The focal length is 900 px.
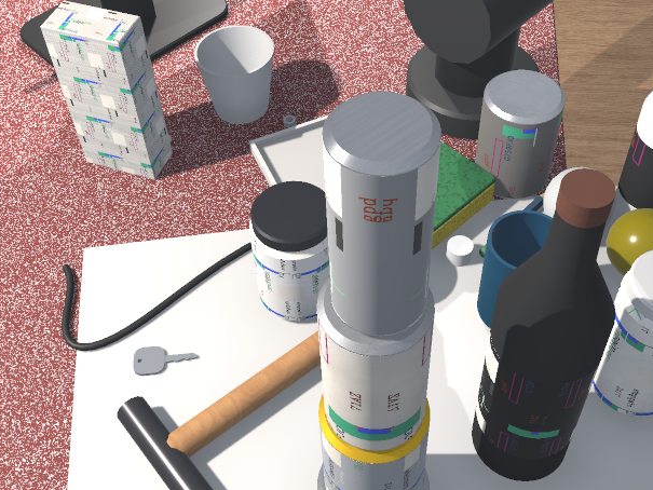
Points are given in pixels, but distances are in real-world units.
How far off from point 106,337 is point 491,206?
39.2cm

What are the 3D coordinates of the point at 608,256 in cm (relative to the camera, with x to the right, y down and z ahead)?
(25.5, 1.0, 82.2)

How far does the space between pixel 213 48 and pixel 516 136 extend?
1.142 ft

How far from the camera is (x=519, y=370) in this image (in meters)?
0.600

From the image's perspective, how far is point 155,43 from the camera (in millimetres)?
1061

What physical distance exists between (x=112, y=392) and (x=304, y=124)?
354 millimetres

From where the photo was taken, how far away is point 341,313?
1.591 feet

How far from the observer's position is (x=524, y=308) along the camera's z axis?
57.0 cm

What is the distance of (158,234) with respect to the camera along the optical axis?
2.914ft

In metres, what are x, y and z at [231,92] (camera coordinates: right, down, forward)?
(-0.099, -0.160, 0.936)

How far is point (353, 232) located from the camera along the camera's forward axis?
1.383ft

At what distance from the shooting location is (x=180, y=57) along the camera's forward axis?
3.473 feet

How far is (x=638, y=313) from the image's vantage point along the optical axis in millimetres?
658

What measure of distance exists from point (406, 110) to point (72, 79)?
0.541m

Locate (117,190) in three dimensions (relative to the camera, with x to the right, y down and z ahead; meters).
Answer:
(-0.218, -0.057, 0.928)

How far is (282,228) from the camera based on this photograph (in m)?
0.737
